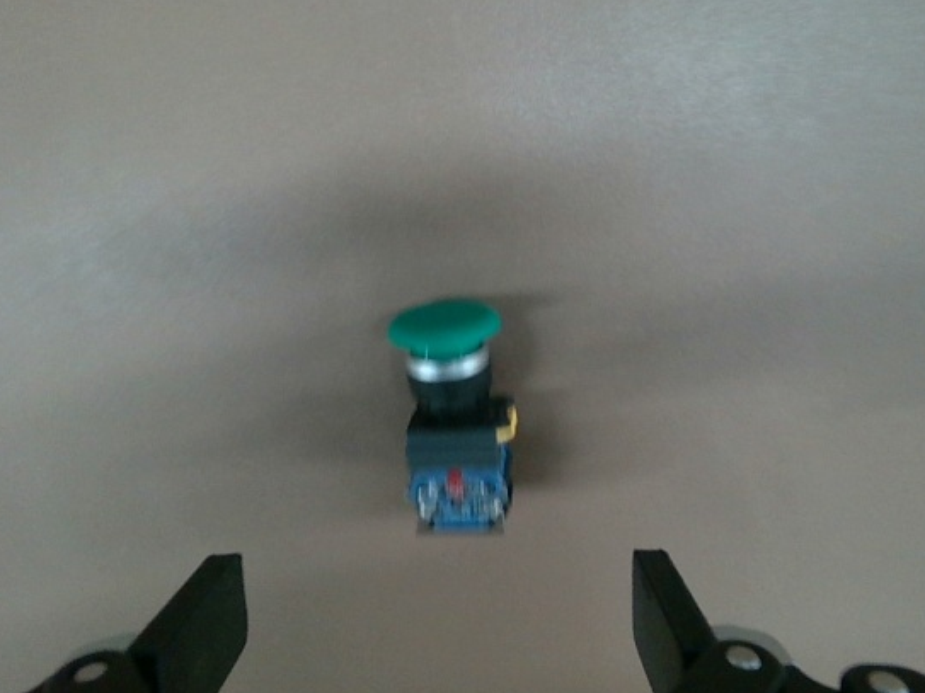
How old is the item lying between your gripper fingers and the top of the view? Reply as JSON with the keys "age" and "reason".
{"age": null, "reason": "The photo can't show how old the item is."}
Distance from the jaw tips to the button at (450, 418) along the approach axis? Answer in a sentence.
To be level with the button at (450, 418), the gripper must still advance 7.6cm.
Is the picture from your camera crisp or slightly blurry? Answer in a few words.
Slightly blurry
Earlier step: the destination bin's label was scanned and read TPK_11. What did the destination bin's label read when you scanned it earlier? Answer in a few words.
TPK_11
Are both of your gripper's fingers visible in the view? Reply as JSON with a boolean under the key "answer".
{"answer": true}
